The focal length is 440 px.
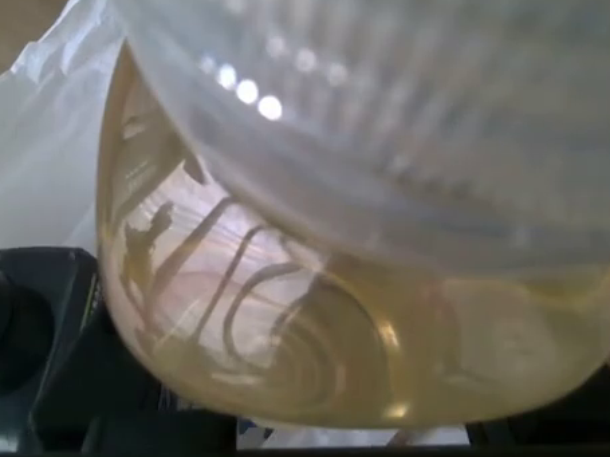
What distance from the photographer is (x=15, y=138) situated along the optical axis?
0.21 metres

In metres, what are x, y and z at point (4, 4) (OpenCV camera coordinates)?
(-0.287, -0.214, 0.387)

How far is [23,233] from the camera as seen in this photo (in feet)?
0.67

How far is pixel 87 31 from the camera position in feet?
0.69

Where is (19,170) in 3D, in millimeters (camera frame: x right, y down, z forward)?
(-145, -29, 209)

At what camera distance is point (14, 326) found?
4.15 inches

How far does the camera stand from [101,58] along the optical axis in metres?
0.22

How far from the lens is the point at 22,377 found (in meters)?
0.11

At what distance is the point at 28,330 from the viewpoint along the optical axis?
109mm

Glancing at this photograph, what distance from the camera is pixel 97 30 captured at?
208 mm

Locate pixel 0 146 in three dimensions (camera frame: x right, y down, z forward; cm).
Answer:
(-15.5, -4.2, 20.8)

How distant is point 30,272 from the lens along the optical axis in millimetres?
121
